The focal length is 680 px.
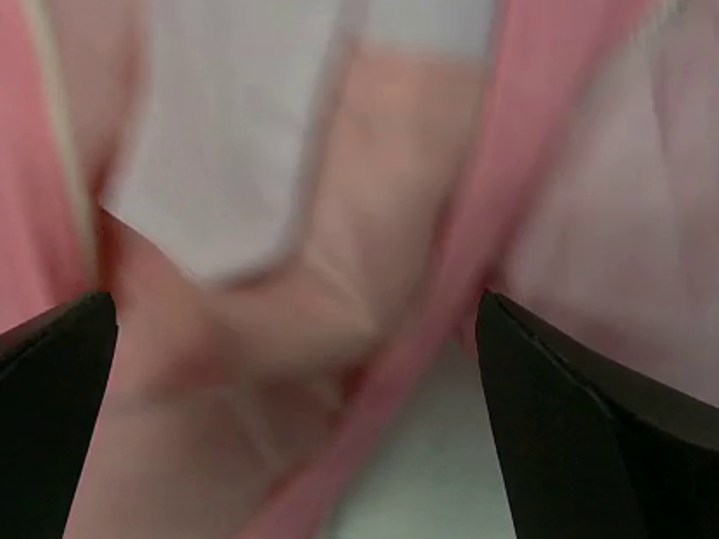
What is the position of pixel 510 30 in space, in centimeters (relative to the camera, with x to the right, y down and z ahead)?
(4.4, -7.0, 19.6)

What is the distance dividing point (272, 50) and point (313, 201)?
0.163 feet

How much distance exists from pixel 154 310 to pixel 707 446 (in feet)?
0.66

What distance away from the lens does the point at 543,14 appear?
0.640 ft

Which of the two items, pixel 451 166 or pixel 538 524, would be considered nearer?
pixel 538 524

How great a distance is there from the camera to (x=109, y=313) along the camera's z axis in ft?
0.48

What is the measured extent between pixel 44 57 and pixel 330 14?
10.7 centimetres

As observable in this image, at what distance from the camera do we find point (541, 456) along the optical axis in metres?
0.11

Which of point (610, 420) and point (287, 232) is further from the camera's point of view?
point (287, 232)

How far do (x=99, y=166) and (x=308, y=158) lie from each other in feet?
0.26

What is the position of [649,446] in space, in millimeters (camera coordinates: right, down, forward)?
(32, 19, 77)

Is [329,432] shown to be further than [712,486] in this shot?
Yes

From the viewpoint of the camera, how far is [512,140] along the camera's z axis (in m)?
0.21

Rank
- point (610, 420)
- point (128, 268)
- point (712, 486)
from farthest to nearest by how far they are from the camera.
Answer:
point (128, 268) > point (610, 420) > point (712, 486)

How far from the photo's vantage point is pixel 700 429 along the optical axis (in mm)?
80

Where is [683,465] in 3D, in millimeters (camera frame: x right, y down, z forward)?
(32, 19, 70)

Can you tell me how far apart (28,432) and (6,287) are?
0.566 ft

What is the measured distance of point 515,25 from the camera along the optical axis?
0.640 ft

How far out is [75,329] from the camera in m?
0.12

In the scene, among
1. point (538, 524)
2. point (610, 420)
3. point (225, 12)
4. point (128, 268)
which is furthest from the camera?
point (128, 268)

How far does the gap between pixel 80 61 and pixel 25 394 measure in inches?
6.38

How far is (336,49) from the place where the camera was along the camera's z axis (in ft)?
0.68

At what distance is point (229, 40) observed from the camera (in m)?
0.21
